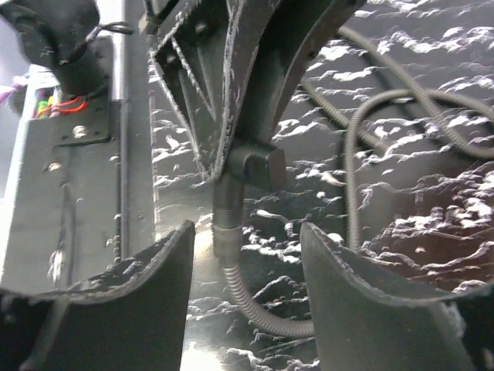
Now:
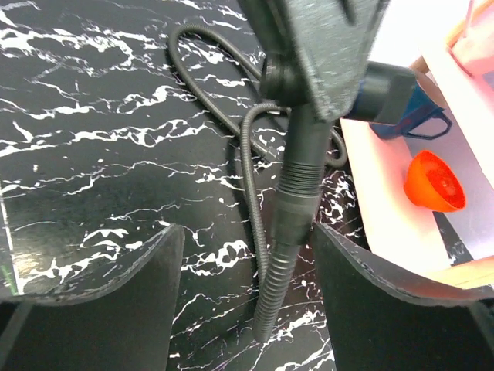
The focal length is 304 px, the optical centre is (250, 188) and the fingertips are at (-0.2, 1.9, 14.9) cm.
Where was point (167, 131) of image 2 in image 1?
[277, 131]
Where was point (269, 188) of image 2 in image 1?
[381, 182]
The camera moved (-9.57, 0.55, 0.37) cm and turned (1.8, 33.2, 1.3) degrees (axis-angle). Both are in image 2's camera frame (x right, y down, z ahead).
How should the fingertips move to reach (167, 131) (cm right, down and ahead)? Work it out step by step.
Same point in image 1: (277, 131)
Lens distortion: small
Without the rotation = (277, 131) rotated by (-1.8, -33.2, -1.3) degrees = (86, 136)
Parallax in x = 86 - 167 = -81 px
Pixels from centre = 86 - 250 = -164 px
Depth = (focal length · move right - pixels from centre · move ahead) / parallax = (304 · (-9.57) - (-164) · 0.37) / (-81) = (-2909.28 - (-60.68)) / (-81) = -2848.6 / (-81) = 35.2 cm
Right of the camera = (x - centre x) · depth / focal length = (167 - 250) · 35.2 / 304 = -9.6 cm
Down from the camera = (y - centre y) · depth / focal length = (131 - 188) · 35.2 / 304 = -6.6 cm
Offset = (right, down, depth) - fingertips = (-9.6, -6.6, 35.2) - (-0.2, 1.9, 14.9) = (-9.4, -8.5, 20.3) cm
Between the fingers? no
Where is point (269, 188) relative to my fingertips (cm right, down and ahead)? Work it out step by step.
Same point in image 1: (381, 182)
Lens distortion: small
Without the rotation = (381, 182) rotated by (-1.8, -33.2, -1.3) degrees = (197, 191)
Parallax in x = 197 - 269 = -72 px
Pixels from centre = 197 - 250 = -53 px
Depth = (focal length · move right - pixels from centre · move ahead) / parallax = (304 · (-9.57) - (-53) · 0.37) / (-72) = (-2909.28 - (-19.61)) / (-72) = -2889.67 / (-72) = 40.1 cm
Right of the camera = (x - centre x) · depth / focal length = (269 - 250) · 40.1 / 304 = 2.5 cm
Down from the camera = (y - centre y) · depth / focal length = (188 - 188) · 40.1 / 304 = 0.0 cm
Offset = (right, down, depth) - fingertips = (2.5, 0.0, 40.1) - (-0.2, 1.9, 14.9) = (2.7, -1.9, 25.2) cm
Between the fingers? no
